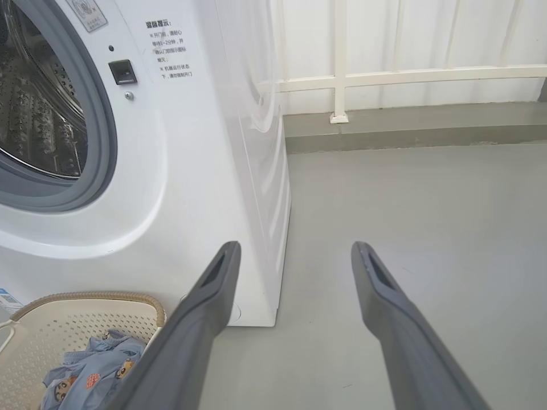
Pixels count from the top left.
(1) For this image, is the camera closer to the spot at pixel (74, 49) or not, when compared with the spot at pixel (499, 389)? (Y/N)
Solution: Y.
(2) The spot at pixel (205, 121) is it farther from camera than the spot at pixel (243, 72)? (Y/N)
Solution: N.
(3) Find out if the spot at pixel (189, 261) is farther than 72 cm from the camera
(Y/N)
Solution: N.
